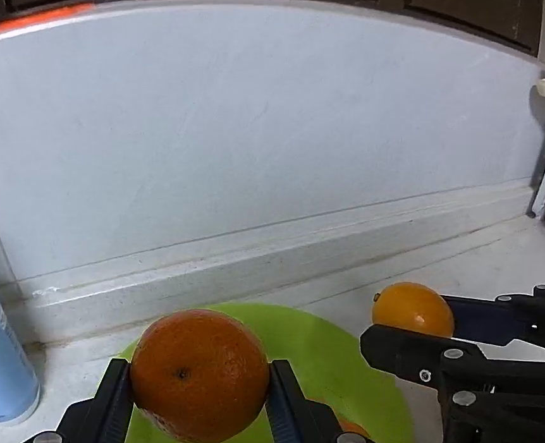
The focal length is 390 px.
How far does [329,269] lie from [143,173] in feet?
0.687

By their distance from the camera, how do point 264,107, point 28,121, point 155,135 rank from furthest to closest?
point 264,107 → point 155,135 → point 28,121

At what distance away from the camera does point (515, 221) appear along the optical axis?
1.770 feet

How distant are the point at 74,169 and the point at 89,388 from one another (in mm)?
164

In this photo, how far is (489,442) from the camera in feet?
0.238

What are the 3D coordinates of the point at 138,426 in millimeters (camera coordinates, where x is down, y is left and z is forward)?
(134, 84, 218)

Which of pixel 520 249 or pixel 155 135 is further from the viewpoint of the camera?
pixel 520 249

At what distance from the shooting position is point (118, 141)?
243 millimetres

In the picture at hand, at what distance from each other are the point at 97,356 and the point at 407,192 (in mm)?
348

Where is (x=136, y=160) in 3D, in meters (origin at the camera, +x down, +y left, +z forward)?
(-0.044, 0.093, 0.257)

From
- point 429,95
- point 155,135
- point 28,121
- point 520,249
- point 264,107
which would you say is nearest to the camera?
point 28,121

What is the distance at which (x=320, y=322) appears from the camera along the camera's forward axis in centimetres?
30.5

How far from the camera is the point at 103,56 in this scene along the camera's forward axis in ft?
0.689

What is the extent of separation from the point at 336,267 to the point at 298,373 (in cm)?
13.8

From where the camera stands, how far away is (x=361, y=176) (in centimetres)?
36.5

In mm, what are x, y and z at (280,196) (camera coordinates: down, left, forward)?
(-21, -7, 333)

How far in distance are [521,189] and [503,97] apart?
0.190 m

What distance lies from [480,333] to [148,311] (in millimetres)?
255

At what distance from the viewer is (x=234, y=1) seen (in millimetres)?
247

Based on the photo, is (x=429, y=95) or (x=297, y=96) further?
(x=429, y=95)

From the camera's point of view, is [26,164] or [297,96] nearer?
[26,164]

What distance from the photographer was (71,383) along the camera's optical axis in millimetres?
249

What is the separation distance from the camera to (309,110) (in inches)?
11.88
